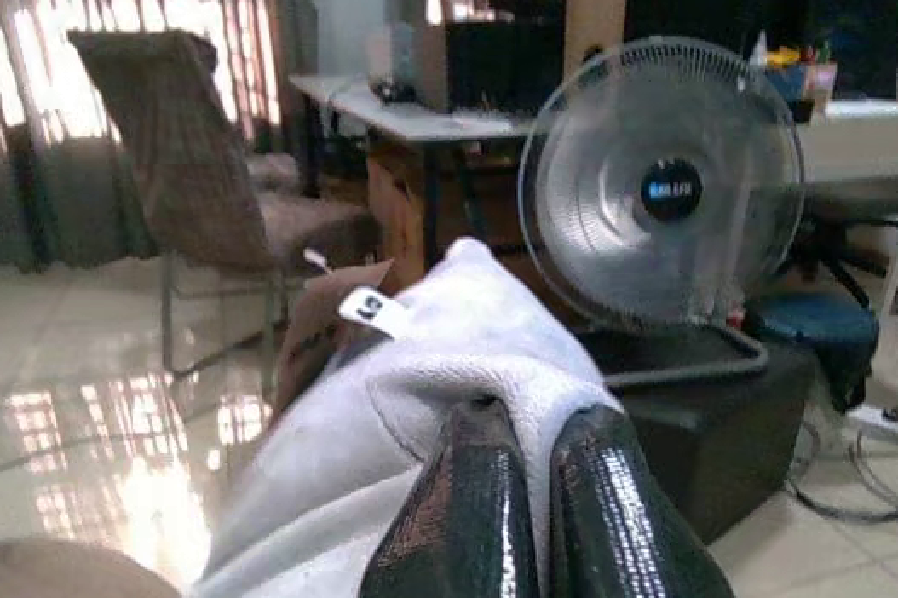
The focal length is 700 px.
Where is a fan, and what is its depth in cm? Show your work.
Position in the image: (661, 184)
Opposite edges: (523, 225), (802, 193)
Span in the image = √((802 − 523)² + (225 − 193)²) = 281 px
Physical span ≈ 44.2 cm
Distance from the camera = focal length × physical span / span in the image = 700 × 44.2 / 281 = 110.1 cm
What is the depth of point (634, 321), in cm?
115.2
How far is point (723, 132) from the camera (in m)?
1.083
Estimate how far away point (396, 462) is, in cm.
10.7
